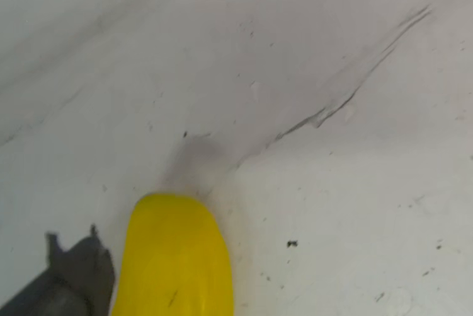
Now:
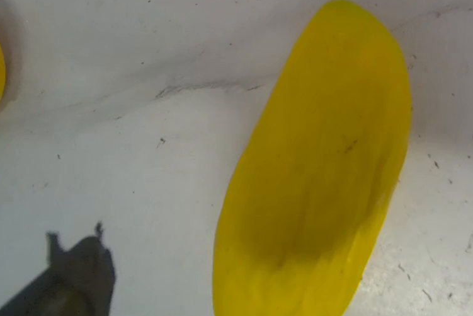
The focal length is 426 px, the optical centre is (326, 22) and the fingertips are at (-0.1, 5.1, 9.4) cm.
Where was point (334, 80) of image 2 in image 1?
[151, 256]
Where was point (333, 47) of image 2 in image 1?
[146, 232]
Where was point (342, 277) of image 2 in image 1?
out of view
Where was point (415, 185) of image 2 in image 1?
[259, 301]
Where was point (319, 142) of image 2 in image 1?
[150, 307]
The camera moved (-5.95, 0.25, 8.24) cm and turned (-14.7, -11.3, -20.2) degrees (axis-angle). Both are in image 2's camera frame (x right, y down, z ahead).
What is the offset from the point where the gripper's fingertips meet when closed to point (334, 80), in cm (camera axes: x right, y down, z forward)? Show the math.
In image 1: (151, 256)
Lens distortion: small
Corrected for the turn = (151, 256) rotated by (14.7, 11.3, 20.2) degrees = (210, 72)
Disparity in x = 210 − 334 = -124 px
Pixels from centre = 210 − 326 = -116 px
Depth = (focal length × move right − pixels from centre × move ahead) ÷ disparity = (426 × (-5.95) − (-116) × 8.24) ÷ (-124) = (-2534.7 − (-955.84)) ÷ (-124) = -1578.86 ÷ (-124) = 12.7 cm
Right of the camera = (x − centre x) × depth ÷ focal length = (334 − 326) × 12.7 ÷ 426 = 0.2 cm
Down from the camera = (y − centre y) × depth ÷ focal length = (80 − 22) × 12.7 ÷ 426 = 1.7 cm
Offset = (right, down, depth) − fingertips = (0.2, 1.7, 12.7) − (-0.1, 5.1, 9.4) = (0.3, -3.4, 3.3) cm
Between the fingers? no
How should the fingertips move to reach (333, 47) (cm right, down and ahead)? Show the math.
In image 1: (146, 232)
Lens distortion: small
Corrected for the turn = (146, 232) rotated by (14.7, 11.3, 20.2) degrees = (211, 52)
Disparity in x = 211 − 333 = -122 px
Pixels from centre = 211 − 326 = -115 px
Depth = (focal length × move right − pixels from centre × move ahead) ÷ disparity = (426 × (-5.95) − (-115) × 8.24) ÷ (-122) = (-2534.7 − (-947.6)) ÷ (-122) = -1587.1 ÷ (-122) = 13.0 cm
Right of the camera = (x − centre x) × depth ÷ focal length = (333 − 326) × 13.0 ÷ 426 = 0.2 cm
Down from the camera = (y − centre y) × depth ÷ focal length = (47 − 22) × 13.0 ÷ 426 = 0.8 cm
Offset = (right, down, depth) − fingertips = (0.2, 0.8, 13.0) − (-0.1, 5.1, 9.4) = (0.3, -4.3, 3.6) cm
Between the fingers? no
